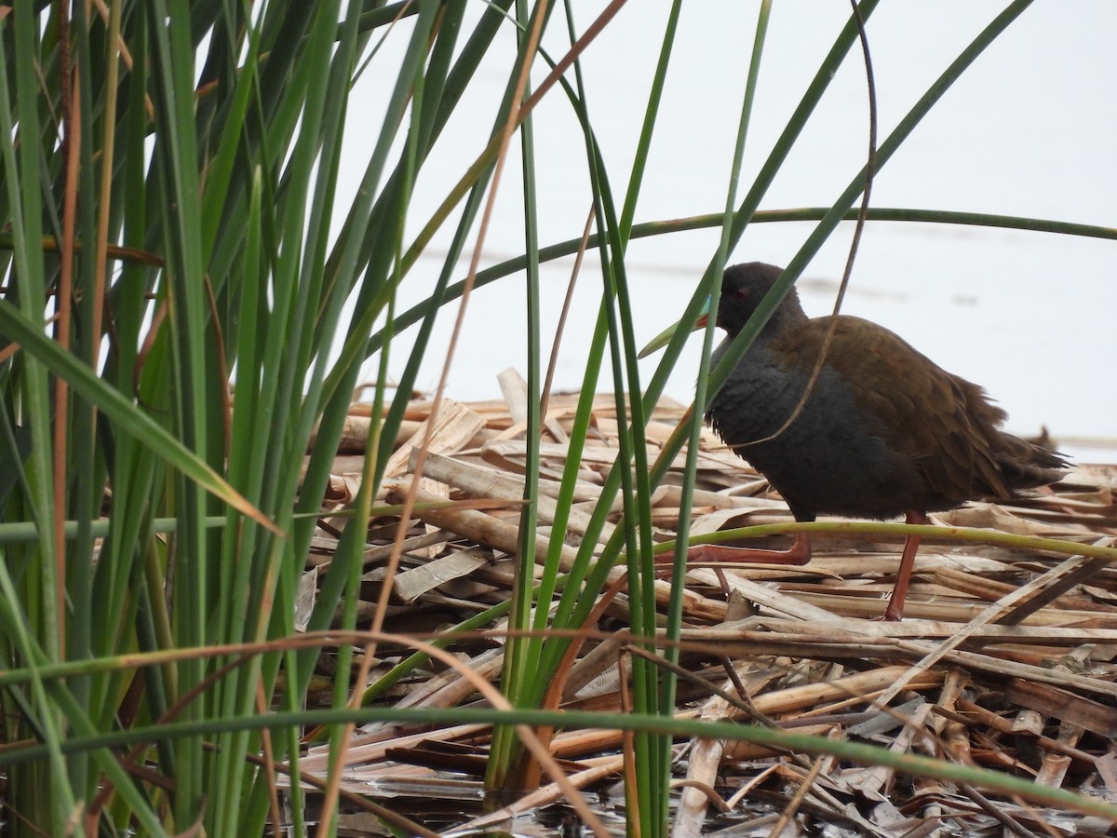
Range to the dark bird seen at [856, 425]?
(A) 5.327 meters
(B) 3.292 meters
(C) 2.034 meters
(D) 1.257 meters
D
